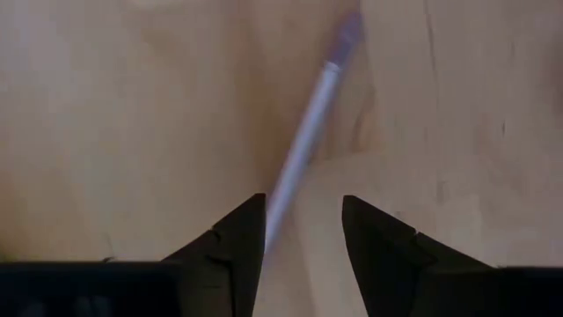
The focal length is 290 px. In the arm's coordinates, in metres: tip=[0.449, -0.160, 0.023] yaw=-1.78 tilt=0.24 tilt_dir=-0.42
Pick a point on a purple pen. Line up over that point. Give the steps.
Purple pen: at (280, 199)
Spot straight below the gripper: (302, 195)
Error right in the image ≈ -0.010 m
Error up in the image ≈ -0.001 m
Image right, in the arm's axes = (cos(yaw), sin(yaw)) = (cos(-1.78), sin(-1.78)) = (-0.208, -0.978)
Image up, in the arm's axes = (-sin(yaw), cos(yaw)) = (0.978, -0.208)
Move = error right × image right + error up × image up = -0.010 × (-0.208, -0.978) + (-0.001) × (0.978, -0.208) = (0.001, 0.010) m
Goal = tip + move = (0.449, -0.160) + (0.001, 0.010) = (0.450, -0.150) m
Length of the move = √(0.001² + 0.010²) = 0.010 m
Lined up before the move (within 0.02 m)? 0.010 < 0.02, so yes
